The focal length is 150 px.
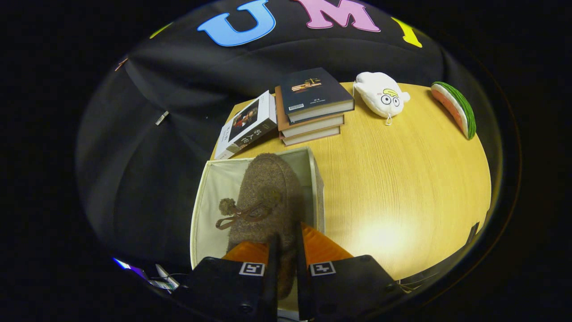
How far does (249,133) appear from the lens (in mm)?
380

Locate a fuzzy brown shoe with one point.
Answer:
(263, 192)

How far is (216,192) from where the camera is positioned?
0.24 metres

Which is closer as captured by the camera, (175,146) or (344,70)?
(344,70)

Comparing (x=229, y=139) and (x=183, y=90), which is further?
(x=183, y=90)

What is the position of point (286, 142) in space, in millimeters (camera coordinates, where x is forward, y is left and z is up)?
(417, 10, 78)

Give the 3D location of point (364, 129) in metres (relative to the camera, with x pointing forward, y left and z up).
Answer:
(0.369, -0.213, 0.120)

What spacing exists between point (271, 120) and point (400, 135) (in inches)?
14.22

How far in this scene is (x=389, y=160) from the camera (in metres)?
0.30

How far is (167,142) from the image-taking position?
614mm

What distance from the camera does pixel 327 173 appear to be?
0.35m

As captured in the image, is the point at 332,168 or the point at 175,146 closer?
the point at 332,168

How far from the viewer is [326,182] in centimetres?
33.9

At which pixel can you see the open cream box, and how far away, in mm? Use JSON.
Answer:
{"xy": [203, 201], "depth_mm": 219}

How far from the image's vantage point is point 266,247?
0.10 meters

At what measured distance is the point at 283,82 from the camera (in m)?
0.42

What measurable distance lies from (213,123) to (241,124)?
1.754 feet

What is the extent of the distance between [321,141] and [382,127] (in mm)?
194

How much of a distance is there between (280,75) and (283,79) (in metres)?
0.20
